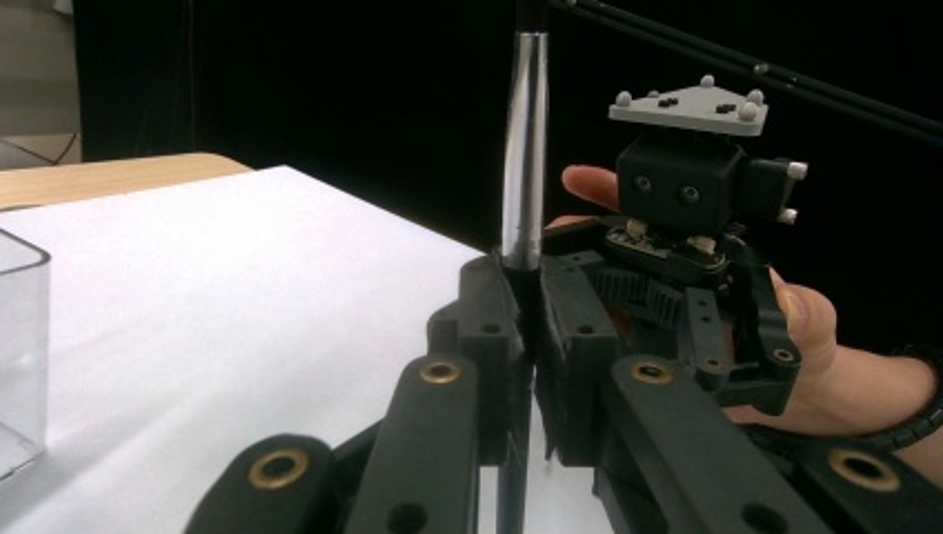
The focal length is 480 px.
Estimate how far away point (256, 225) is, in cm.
40.6
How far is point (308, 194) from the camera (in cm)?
50.1
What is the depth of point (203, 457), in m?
0.20
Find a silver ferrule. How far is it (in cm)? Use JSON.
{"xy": [525, 150], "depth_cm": 9.1}
